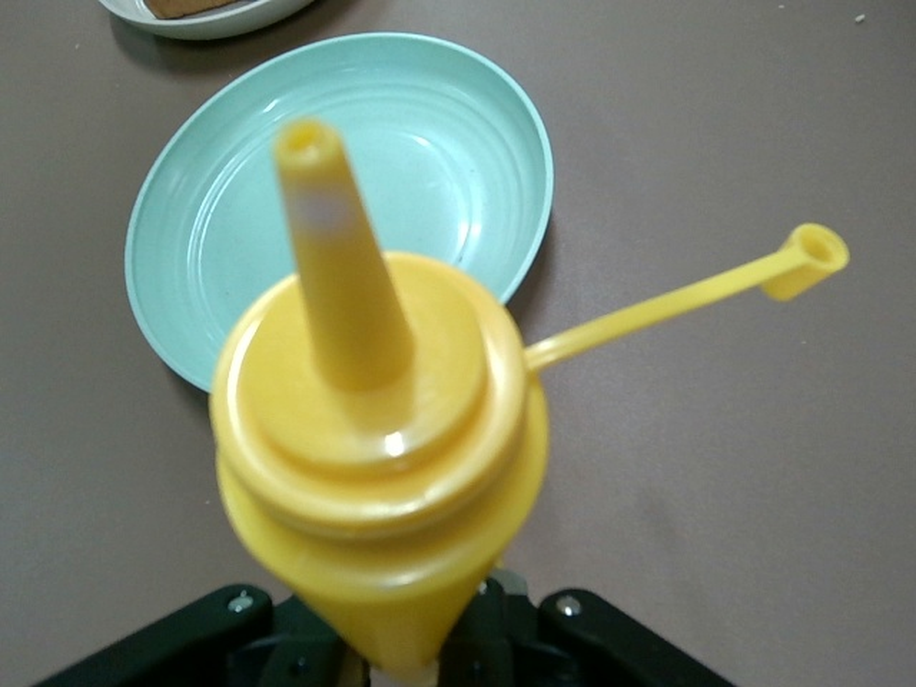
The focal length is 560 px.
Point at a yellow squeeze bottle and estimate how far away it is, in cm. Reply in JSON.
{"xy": [379, 408], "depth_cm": 6.4}
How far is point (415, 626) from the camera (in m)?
0.08
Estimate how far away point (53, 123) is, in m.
0.34
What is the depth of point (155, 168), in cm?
26.7
